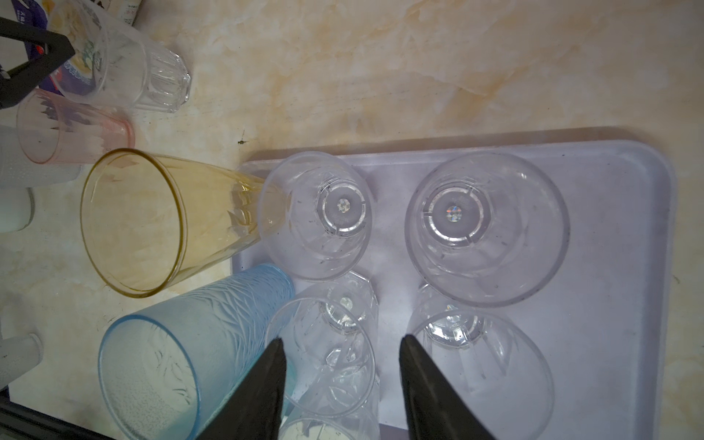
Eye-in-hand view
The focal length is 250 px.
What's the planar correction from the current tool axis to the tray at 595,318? 20.8 centimetres to the right, 7.7 centimetres down
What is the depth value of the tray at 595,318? ~20.0 centimetres
